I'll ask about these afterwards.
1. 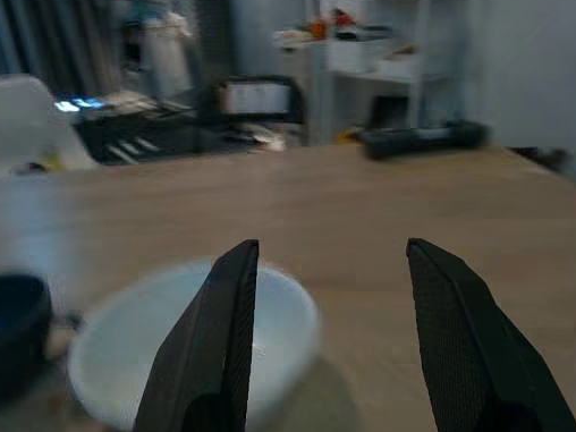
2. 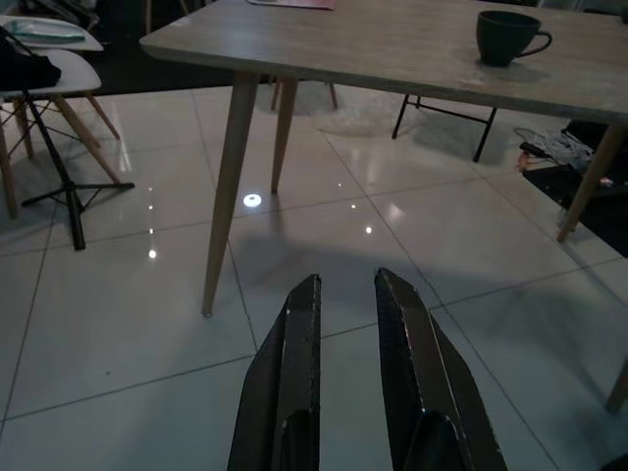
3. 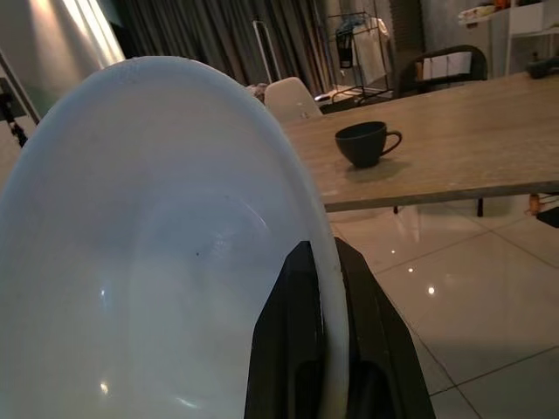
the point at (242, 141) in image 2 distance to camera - 75.9 cm
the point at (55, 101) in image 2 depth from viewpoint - 116.8 cm
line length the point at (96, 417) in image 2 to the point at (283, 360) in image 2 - 92.6 cm
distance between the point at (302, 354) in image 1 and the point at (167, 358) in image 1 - 21.0 cm
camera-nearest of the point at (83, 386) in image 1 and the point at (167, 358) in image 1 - the point at (167, 358) in image 1
